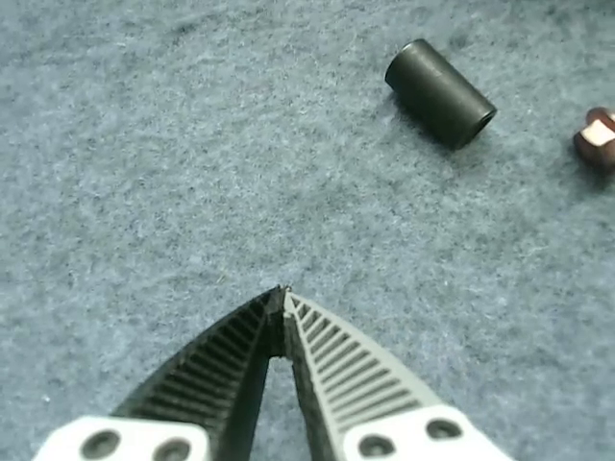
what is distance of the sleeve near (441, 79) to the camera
Roughly 0.134 meters.
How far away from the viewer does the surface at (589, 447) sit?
Roughly 0.123 meters.
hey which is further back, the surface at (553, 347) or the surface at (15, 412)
The surface at (15, 412).
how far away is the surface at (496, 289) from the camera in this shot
Roughly 0.135 meters.
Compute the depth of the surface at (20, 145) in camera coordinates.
Roughly 0.175 meters.
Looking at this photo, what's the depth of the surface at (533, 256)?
Roughly 0.135 meters.
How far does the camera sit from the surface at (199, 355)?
Roughly 0.098 meters.
